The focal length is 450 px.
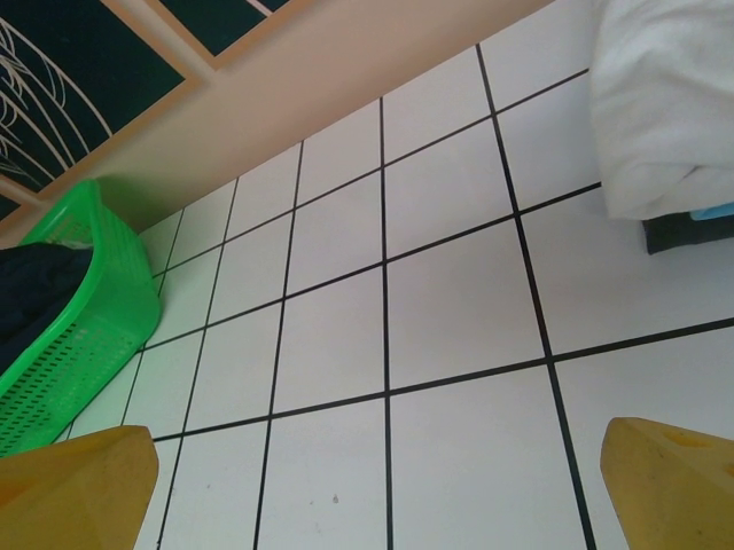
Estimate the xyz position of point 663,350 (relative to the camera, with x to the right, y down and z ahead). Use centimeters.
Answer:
(13.9, 3.3, 21.0)

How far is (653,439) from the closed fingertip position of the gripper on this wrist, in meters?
0.05

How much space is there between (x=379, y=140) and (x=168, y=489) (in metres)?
0.34

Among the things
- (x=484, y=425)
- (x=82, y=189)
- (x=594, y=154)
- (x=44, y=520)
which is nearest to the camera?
(x=44, y=520)

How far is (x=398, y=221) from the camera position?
348mm

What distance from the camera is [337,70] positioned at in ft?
1.43

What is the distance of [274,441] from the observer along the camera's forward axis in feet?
1.04

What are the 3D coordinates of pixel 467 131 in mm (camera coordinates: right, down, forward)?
(79, -116, 352)

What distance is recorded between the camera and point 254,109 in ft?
1.56

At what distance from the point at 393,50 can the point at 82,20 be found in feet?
0.93

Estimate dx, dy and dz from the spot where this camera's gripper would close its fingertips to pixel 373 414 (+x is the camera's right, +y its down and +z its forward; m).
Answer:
(0.002, 0.049, 0.189)

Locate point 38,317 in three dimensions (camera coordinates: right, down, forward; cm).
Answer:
(-34.5, 4.0, 47.2)

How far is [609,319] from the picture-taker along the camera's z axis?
230 millimetres

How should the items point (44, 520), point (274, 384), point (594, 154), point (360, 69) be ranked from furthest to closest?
point (360, 69) → point (274, 384) → point (594, 154) → point (44, 520)

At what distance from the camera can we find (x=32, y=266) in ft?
1.63

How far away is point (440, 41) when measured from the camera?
16.07 inches

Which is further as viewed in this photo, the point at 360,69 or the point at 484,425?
the point at 360,69

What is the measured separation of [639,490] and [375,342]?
9.10 inches

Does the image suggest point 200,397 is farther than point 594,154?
Yes

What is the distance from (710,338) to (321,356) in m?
0.23

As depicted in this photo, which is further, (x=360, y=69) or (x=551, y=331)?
(x=360, y=69)

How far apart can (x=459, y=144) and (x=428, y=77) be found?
104mm

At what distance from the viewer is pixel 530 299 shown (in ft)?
0.85

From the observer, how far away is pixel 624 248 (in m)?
0.24

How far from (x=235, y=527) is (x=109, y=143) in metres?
0.45

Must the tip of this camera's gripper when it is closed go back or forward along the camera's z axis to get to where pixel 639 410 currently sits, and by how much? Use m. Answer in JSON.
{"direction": "forward", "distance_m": 0.111}

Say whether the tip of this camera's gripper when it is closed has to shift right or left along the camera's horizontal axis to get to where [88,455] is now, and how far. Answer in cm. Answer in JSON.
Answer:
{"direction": "left", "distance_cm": 4.9}
